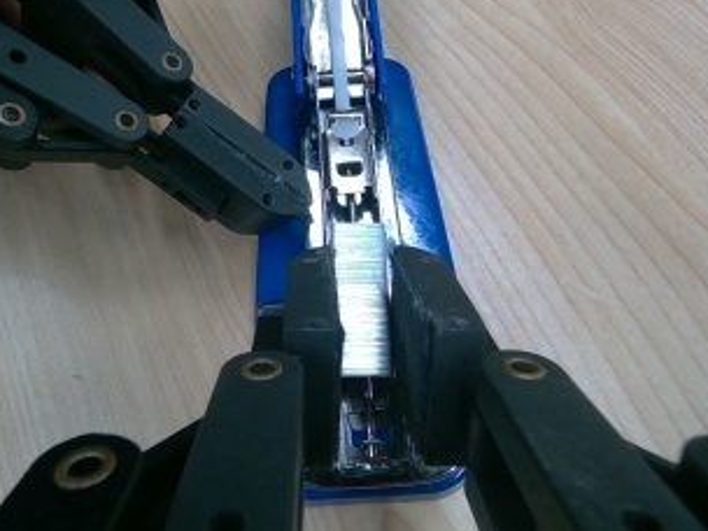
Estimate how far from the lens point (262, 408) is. 6.2 cm.
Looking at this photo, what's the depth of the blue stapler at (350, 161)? 12.4 cm.
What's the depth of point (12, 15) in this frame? 11.8 cm.
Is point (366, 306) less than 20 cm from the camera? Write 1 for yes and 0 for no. 1
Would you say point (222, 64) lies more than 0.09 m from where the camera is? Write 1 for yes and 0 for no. 1
